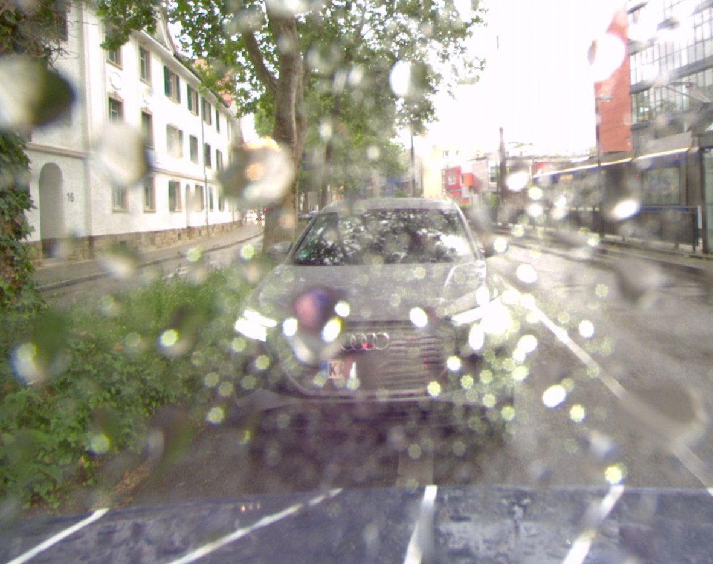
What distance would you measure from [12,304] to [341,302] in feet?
6.59

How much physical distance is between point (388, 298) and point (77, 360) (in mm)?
2121

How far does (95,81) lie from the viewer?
2143cm

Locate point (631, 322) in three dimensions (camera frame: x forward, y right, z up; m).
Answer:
(7.06, 3.70, -0.56)

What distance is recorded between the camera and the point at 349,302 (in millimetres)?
3737

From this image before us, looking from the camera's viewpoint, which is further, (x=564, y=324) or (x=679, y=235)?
(x=679, y=235)

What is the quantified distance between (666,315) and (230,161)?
42.1 meters

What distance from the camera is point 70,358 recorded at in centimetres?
411

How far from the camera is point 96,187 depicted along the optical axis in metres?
21.7

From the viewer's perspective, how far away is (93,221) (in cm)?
2157

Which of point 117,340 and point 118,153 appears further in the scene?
point 118,153

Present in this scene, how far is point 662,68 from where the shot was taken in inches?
1466

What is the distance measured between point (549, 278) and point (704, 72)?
36.0 metres

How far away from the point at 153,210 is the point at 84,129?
6.76 metres

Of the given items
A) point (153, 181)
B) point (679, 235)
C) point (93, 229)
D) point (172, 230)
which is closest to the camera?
point (679, 235)

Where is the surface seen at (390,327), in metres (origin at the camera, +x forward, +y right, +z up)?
(3.33, 0.22, -0.26)

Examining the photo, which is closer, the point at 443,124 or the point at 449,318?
the point at 449,318

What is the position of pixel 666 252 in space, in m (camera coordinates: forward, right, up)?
(12.35, 7.50, 0.68)

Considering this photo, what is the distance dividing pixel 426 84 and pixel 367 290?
18.5 m

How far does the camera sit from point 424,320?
11.0 feet

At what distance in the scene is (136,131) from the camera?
2508 cm

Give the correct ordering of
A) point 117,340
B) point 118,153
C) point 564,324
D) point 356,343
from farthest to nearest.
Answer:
point 118,153, point 564,324, point 117,340, point 356,343

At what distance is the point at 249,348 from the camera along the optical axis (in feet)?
11.6
